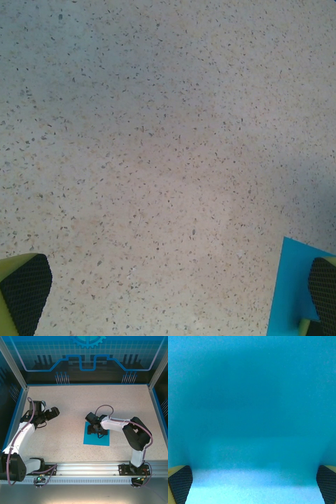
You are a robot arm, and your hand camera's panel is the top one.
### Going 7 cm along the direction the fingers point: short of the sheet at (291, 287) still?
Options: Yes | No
Yes

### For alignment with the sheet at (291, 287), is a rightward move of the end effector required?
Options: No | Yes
Yes

